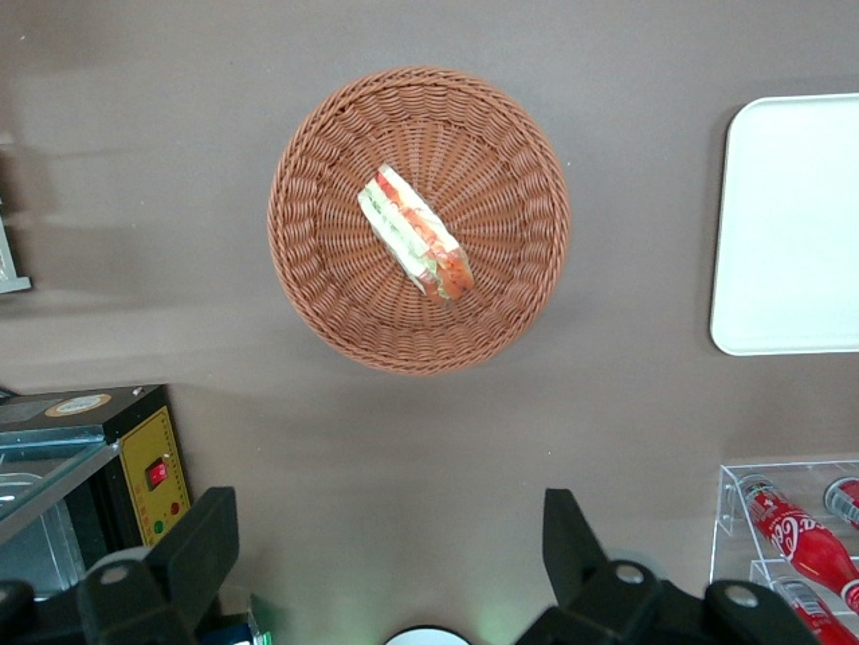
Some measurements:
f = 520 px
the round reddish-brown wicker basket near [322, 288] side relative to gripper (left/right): Left.
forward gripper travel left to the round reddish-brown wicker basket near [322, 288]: 39.9 centimetres.
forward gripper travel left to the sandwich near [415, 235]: 30.7 centimetres.
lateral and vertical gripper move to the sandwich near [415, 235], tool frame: Left 0.2 centimetres, then up 8.4 centimetres.
